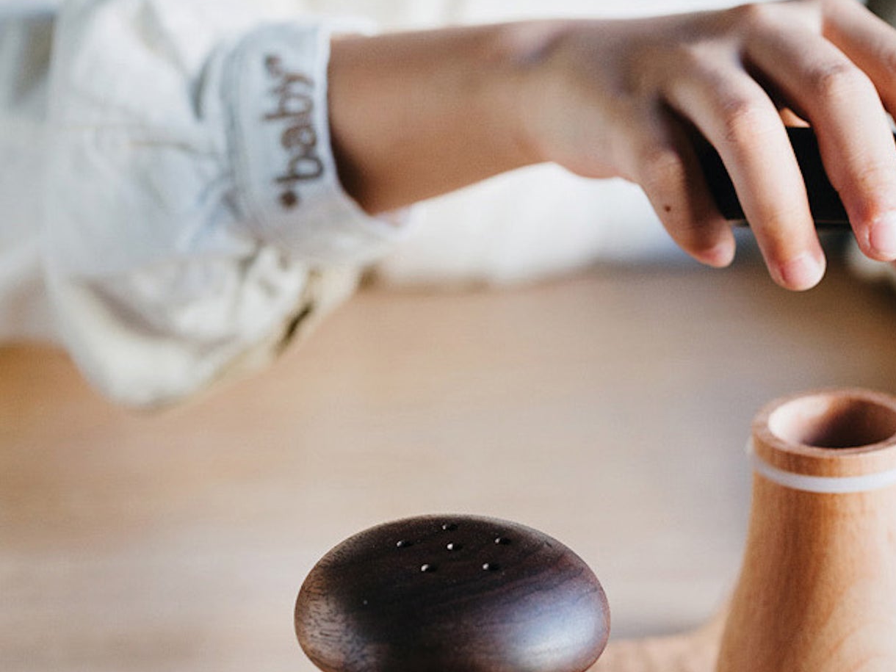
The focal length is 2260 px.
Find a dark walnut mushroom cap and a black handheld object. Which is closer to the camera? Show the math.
Dark walnut mushroom cap: at (453, 612), depth ≈ 38.8 cm
Black handheld object: at (817, 182), depth ≈ 46.0 cm
Depths: 38.8 < 46.0
Closer to the camera: dark walnut mushroom cap
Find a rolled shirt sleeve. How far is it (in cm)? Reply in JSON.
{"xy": [187, 182], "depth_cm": 58.2}
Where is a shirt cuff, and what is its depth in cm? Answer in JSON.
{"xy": [296, 150], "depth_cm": 57.6}
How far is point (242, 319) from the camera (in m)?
0.62
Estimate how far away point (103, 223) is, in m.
0.59
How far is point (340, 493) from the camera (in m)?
0.62
